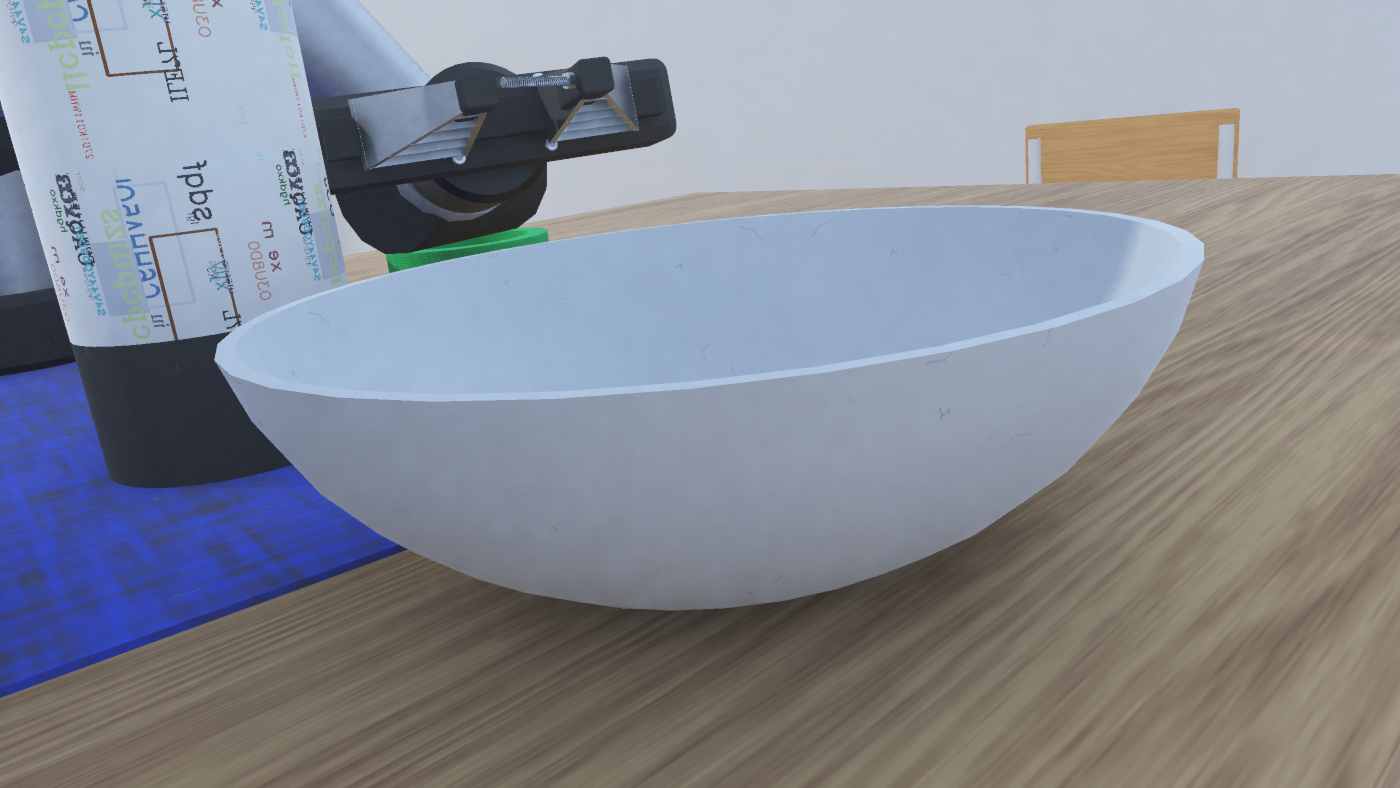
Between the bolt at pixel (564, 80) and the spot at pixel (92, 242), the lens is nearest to the spot at pixel (92, 242).
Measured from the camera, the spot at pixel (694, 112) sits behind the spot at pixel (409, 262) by 2.54m.
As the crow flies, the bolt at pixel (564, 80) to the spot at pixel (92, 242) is 0.13m.
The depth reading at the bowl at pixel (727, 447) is 0.11m.
